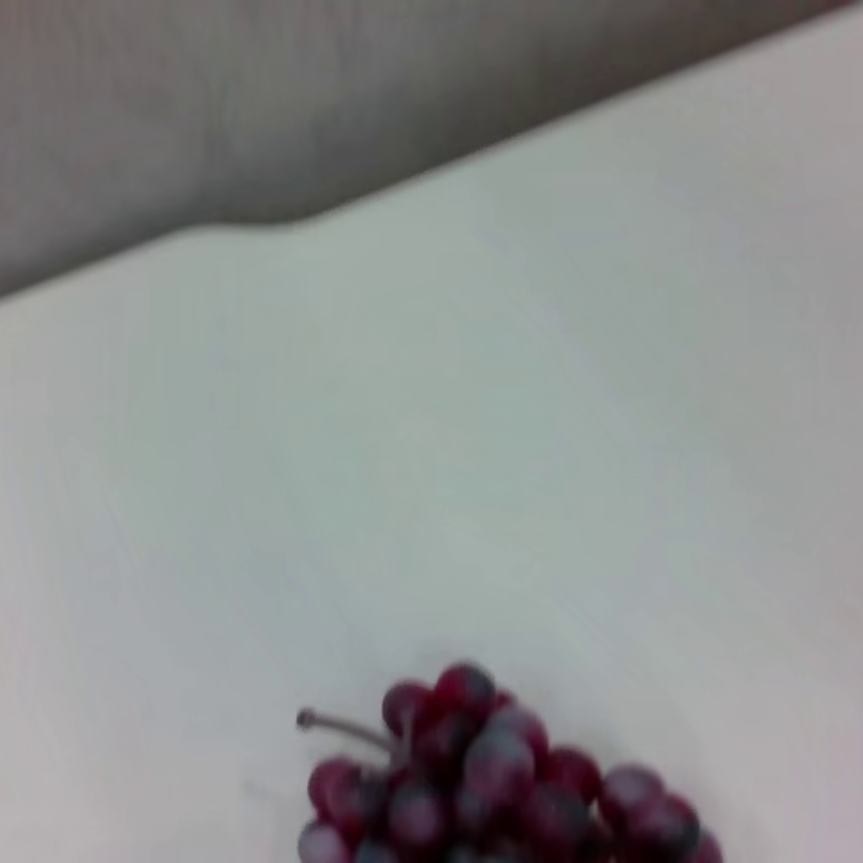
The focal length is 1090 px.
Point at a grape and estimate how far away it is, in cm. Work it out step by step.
Position in the image: (570, 768)
Endpoints: (547, 757), (599, 784)
Span in the image = √((599 − 547)² + (784 − 757)²) = 59 px
Physical span ≈ 1.6 cm
Depth = focal length × physical span / span in the image = 1090 × 1.6 / 59 = 29.6 cm
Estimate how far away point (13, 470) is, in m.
0.431
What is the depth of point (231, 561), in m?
0.392
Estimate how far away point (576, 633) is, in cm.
35.7
